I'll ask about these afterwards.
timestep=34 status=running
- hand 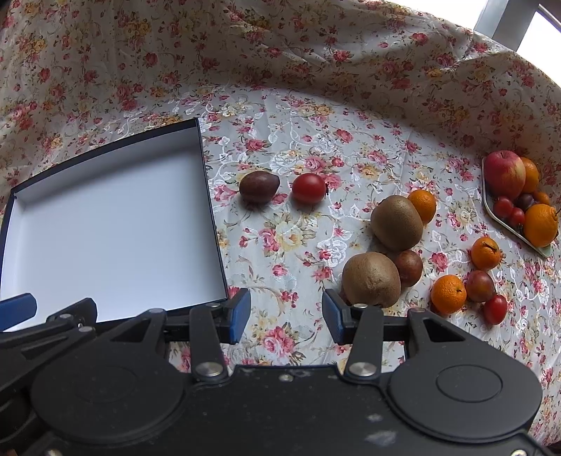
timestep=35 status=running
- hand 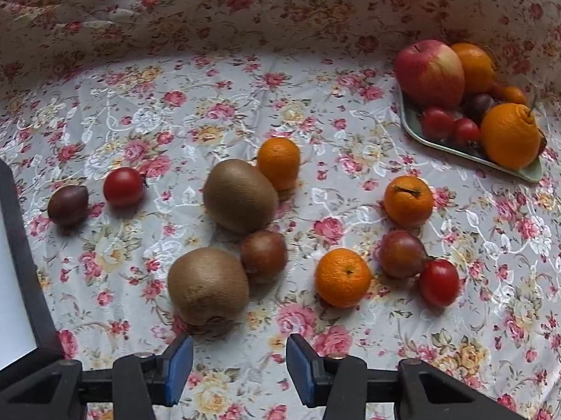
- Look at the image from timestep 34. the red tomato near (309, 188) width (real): 1.4 inches
